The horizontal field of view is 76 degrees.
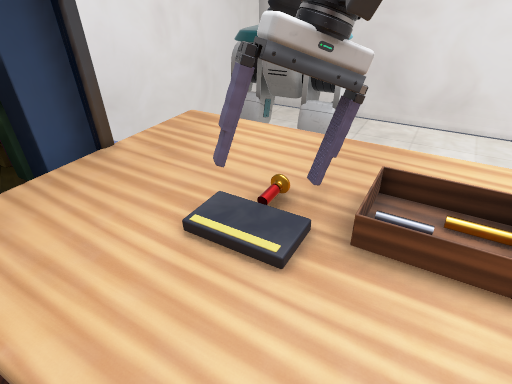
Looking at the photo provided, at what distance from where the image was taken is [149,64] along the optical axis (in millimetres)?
1932

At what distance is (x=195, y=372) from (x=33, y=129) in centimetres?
51.5

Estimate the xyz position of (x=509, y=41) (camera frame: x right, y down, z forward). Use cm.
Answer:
(162.6, -96.5, 210.2)

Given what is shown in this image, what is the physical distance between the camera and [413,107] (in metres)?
2.57

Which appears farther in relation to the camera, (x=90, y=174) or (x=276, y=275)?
(x=90, y=174)

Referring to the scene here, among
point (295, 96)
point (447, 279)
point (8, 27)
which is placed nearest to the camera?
point (447, 279)

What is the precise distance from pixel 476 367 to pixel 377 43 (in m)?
2.67

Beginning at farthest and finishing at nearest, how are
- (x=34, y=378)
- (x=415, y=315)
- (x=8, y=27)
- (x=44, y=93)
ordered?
(x=44, y=93) → (x=8, y=27) → (x=415, y=315) → (x=34, y=378)

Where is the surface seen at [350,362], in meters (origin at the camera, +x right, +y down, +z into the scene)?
(0.076, 0.138, 0.265)

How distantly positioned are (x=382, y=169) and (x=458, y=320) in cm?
20.9

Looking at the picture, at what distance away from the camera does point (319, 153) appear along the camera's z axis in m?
0.45

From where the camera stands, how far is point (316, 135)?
662 mm

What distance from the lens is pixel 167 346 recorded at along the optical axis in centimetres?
28.0

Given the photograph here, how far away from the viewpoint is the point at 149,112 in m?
2.02

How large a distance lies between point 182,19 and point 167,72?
34.5 centimetres

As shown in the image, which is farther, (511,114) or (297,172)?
(511,114)

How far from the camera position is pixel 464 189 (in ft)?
1.34

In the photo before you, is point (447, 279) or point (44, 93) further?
point (44, 93)

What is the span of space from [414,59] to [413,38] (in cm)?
14.5

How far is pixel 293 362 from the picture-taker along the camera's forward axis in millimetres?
266

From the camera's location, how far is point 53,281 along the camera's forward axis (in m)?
0.35

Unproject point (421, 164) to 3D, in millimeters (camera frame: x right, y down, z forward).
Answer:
(277, -46, 548)

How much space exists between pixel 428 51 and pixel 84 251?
104.83 inches
